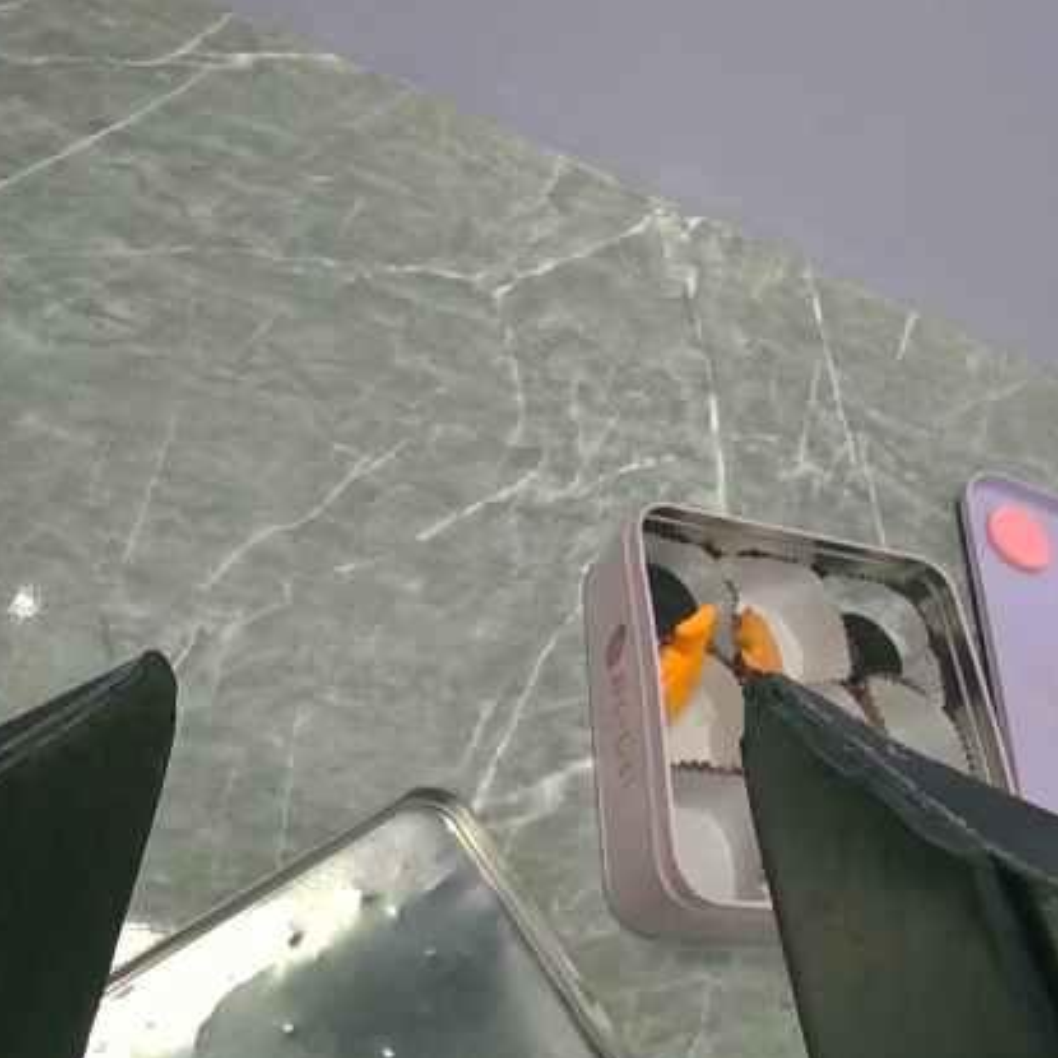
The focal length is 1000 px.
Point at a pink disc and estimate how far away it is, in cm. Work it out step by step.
Location: (1015, 531)
Edge pixels: (991, 512), (1043, 564)
Apparent span = √((1043 - 991)² + (564 - 512)²) = 74 px
Actual span ≈ 4.5 cm
Depth = focal length · actual span / apparent span = 1000 · 4.5 / 74 = 60.8 cm
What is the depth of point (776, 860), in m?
0.132
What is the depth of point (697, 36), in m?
0.599
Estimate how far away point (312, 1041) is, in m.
0.348
